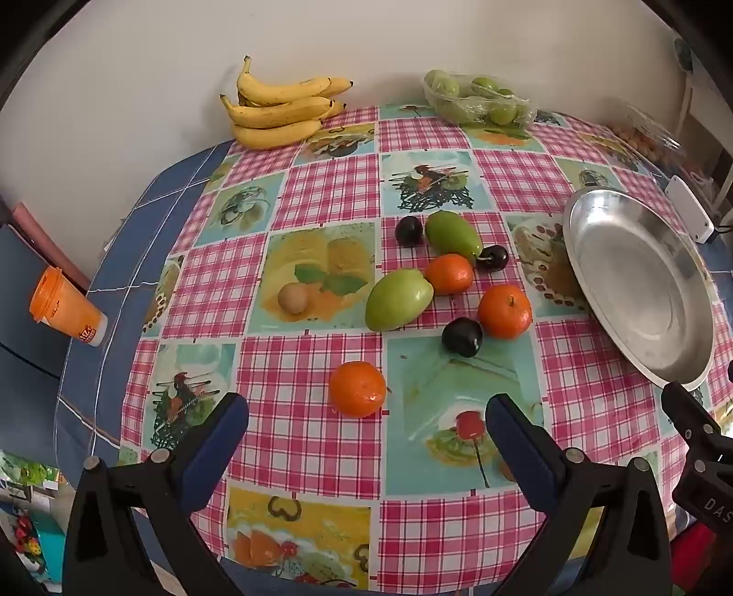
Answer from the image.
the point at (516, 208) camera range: 25.0 cm.
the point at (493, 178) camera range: 27.5 cm.
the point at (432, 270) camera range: 19.8 cm.
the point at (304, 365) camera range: 21.2 cm.
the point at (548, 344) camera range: 18.4 cm.
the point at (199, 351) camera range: 23.5 cm.
